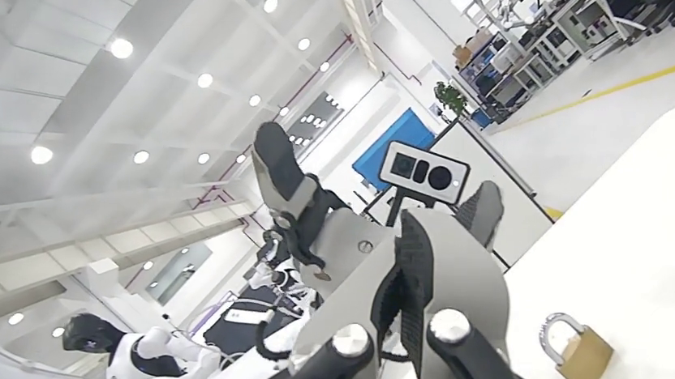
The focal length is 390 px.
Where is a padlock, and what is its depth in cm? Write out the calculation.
Location: (587, 353)
Edge pixels: (557, 367), (591, 329)
Span in pixels = sqrt((591 - 557)^2 + (367 - 329)^2) = 51 px
True span ≈ 4.1 cm
Depth = focal length * true span / span in pixels = 390 * 4.1 / 51 = 31.4 cm
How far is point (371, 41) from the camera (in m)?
5.62
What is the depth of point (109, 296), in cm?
435.2
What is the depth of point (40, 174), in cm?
349.6
